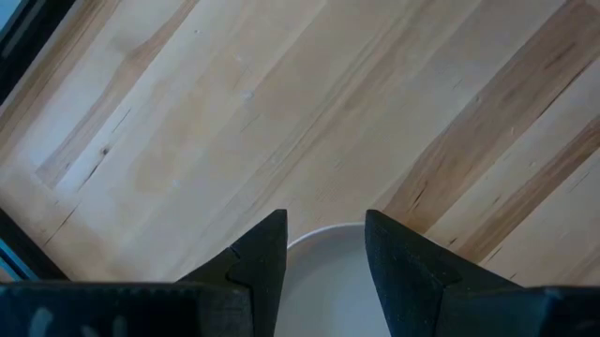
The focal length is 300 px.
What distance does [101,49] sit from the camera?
27.1 cm

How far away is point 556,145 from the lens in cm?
22.0

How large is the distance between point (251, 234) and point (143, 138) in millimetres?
229

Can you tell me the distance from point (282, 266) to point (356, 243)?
16.0 centimetres

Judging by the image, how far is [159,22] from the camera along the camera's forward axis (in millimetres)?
263

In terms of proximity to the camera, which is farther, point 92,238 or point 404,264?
point 92,238

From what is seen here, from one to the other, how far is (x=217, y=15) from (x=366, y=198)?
0.197 meters

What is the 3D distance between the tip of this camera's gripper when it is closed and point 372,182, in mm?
139

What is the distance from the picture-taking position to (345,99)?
0.794 feet

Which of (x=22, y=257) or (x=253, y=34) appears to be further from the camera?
(x=22, y=257)

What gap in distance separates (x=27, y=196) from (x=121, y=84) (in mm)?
143

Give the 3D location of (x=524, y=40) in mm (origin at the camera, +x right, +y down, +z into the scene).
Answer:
(165, -97, 222)

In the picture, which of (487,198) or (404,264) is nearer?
(404,264)

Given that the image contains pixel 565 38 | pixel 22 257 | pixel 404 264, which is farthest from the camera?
pixel 22 257

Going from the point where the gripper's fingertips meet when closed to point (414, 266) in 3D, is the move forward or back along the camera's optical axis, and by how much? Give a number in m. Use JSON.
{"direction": "back", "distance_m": 0.040}

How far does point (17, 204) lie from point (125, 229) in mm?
116

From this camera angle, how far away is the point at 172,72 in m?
0.262

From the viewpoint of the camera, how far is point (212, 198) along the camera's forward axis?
0.853ft

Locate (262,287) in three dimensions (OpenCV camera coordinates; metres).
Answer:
(-0.009, 0.026, 0.066)

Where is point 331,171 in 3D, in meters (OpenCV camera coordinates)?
(0.024, 0.001, 0.245)

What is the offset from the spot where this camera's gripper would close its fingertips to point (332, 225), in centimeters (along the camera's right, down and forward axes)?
(1.4, 2.5, 13.6)

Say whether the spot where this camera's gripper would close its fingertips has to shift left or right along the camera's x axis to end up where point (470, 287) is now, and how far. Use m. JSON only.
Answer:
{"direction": "right", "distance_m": 0.022}

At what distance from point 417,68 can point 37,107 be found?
34.3 cm

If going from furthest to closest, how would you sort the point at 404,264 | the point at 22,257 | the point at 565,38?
the point at 22,257 > the point at 565,38 > the point at 404,264

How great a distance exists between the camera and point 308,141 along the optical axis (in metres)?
0.247

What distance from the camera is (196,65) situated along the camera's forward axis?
0.259 m

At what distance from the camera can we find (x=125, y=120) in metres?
0.270
